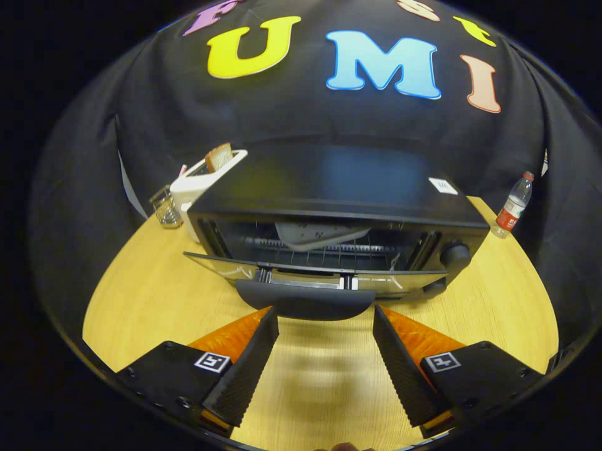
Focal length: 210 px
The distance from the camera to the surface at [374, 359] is 21.3 cm.
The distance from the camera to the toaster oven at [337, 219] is 17.3 cm.
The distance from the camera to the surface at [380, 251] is 32.4 cm.
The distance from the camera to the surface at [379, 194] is 19.4 cm.
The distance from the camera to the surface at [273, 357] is 23.1 cm.
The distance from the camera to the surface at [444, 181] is 22.2 cm.
